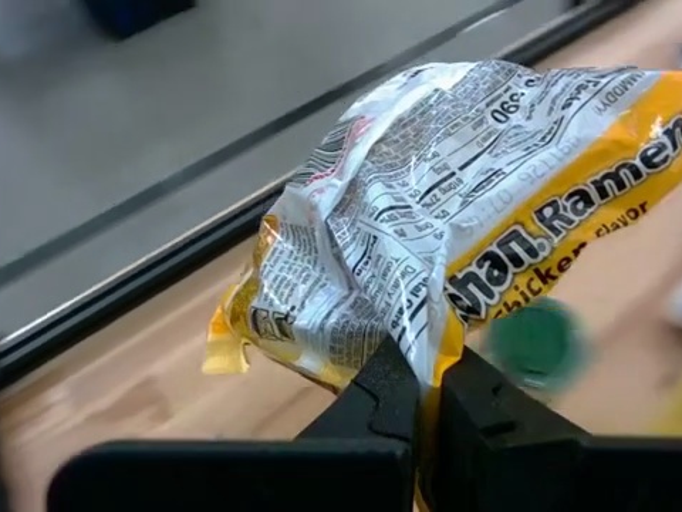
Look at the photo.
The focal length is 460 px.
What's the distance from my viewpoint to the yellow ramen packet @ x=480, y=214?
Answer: About 0.090 m.
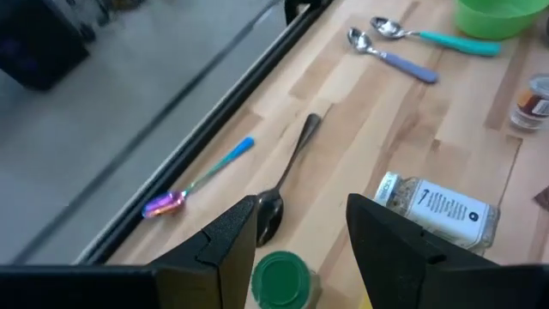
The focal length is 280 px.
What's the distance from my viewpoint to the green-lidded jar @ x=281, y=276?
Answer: About 0.207 m.
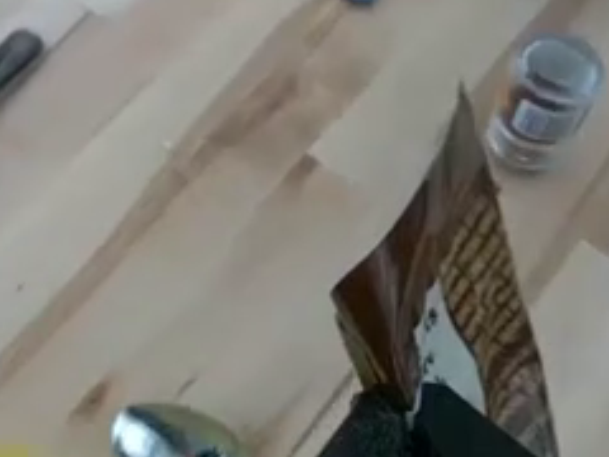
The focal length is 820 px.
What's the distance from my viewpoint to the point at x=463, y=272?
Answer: About 0.118 m.
